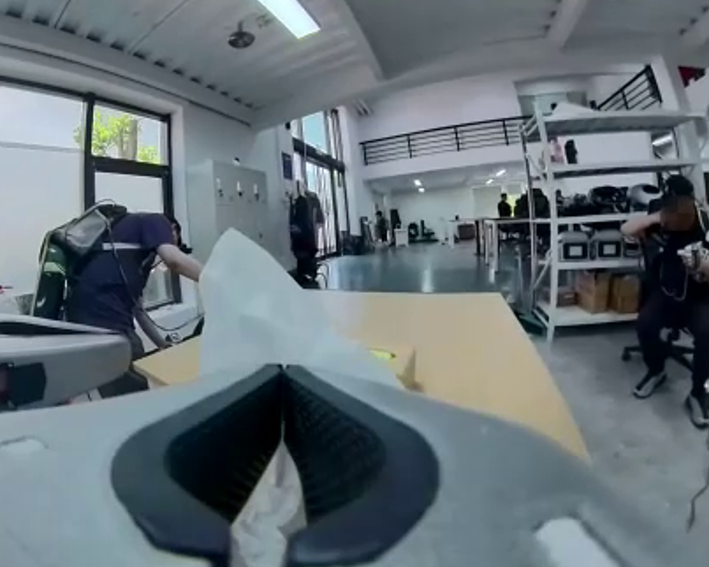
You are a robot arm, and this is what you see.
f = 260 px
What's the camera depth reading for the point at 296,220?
331 cm
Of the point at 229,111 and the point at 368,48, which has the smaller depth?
the point at 368,48
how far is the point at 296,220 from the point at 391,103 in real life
303 cm
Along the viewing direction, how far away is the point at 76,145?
122 cm
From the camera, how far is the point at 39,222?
109 cm
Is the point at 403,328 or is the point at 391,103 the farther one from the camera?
the point at 391,103
